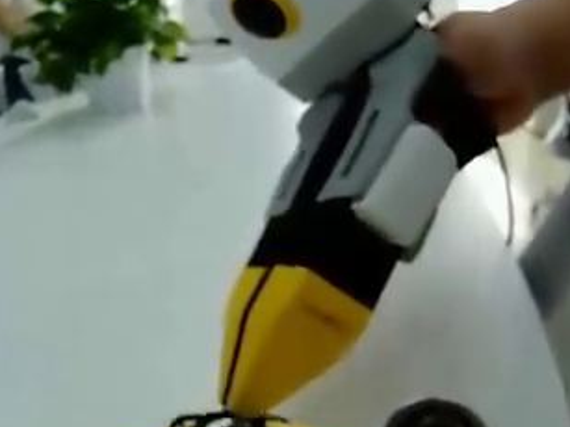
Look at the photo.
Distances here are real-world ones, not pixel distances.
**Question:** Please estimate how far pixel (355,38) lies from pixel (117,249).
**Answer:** About 21.2 cm

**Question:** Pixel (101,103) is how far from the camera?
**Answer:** About 73.8 cm

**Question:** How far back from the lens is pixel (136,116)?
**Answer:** About 67.8 cm

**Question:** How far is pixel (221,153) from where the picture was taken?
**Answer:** About 44.2 cm

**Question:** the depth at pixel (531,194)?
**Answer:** About 220.0 cm

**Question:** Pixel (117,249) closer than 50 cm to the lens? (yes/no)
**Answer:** Yes

